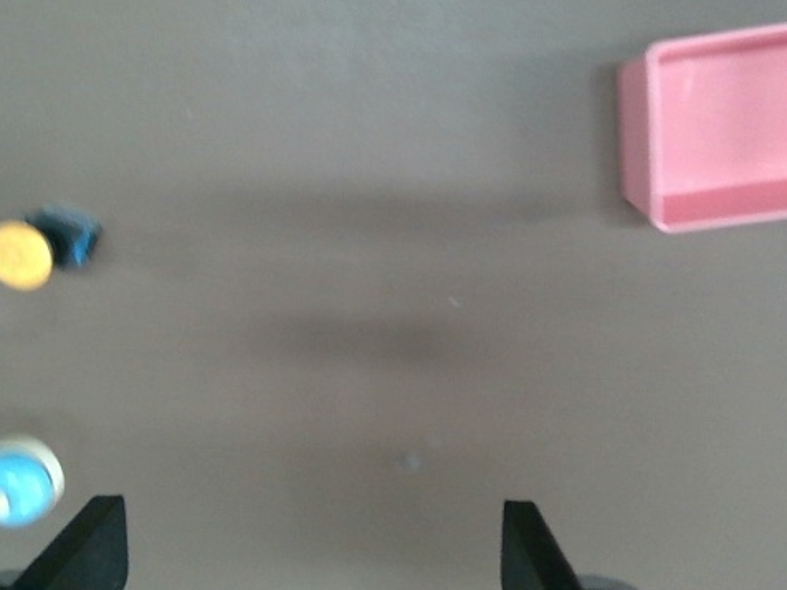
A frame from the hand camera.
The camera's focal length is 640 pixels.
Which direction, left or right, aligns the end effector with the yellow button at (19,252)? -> Left
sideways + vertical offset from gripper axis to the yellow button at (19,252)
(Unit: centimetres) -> Left: 19.5 centimetres; up: 5.3 centimetres
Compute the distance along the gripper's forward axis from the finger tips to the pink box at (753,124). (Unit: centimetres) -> 28.0 centimetres
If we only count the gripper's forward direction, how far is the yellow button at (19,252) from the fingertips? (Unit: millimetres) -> 231 millimetres
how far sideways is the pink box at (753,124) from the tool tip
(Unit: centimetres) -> Right: 27.7 centimetres
